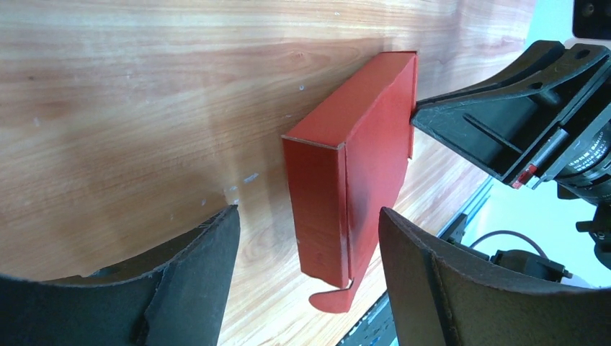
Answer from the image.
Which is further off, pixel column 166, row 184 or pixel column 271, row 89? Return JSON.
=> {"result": "pixel column 271, row 89"}
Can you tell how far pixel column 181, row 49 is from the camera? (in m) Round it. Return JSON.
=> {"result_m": 0.11}
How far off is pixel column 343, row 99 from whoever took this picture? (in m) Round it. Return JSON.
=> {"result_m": 0.15}
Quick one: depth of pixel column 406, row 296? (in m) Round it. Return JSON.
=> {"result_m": 0.10}
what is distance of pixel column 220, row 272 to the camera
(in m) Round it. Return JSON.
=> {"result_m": 0.12}
